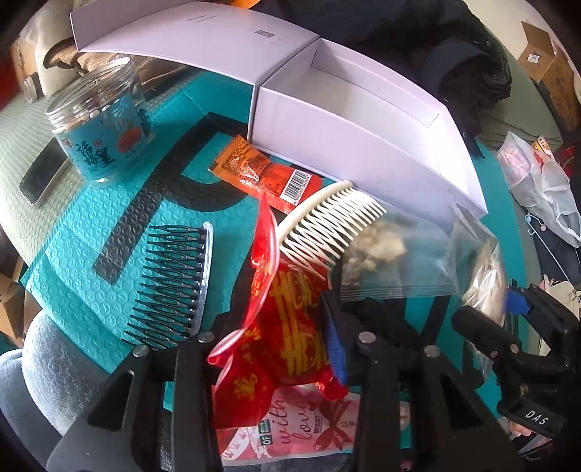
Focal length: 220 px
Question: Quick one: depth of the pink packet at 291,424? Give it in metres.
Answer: about 0.094 metres

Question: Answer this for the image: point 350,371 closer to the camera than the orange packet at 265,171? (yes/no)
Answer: yes

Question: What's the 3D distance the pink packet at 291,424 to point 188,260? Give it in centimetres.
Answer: about 11.8 centimetres

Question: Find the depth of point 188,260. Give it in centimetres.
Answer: about 12.9 centimetres

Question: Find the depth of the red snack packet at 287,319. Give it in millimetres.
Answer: about 96 millimetres

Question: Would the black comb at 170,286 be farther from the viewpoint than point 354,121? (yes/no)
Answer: no

